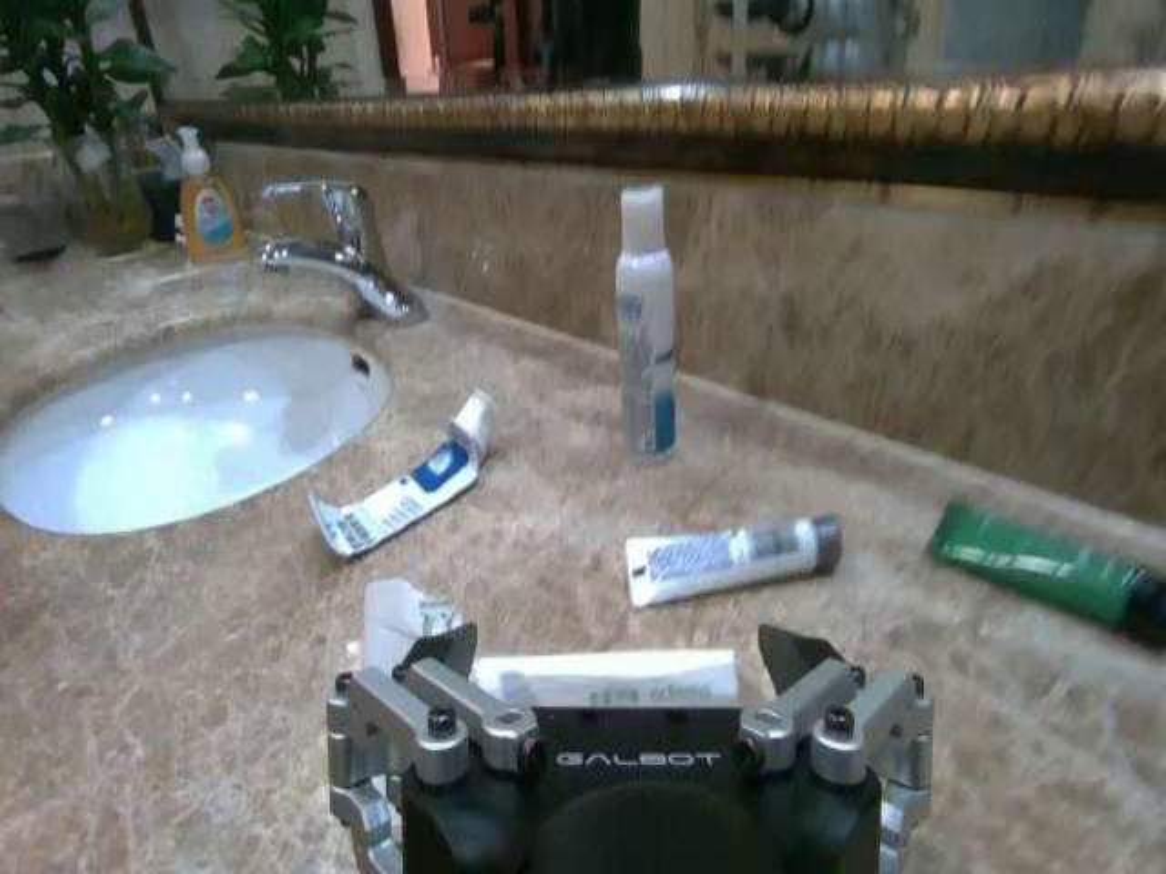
the bottle at pixel column 645, row 295 camera distance: 38.3 cm
object width the bottle at pixel column 645, row 295: 3.6 cm
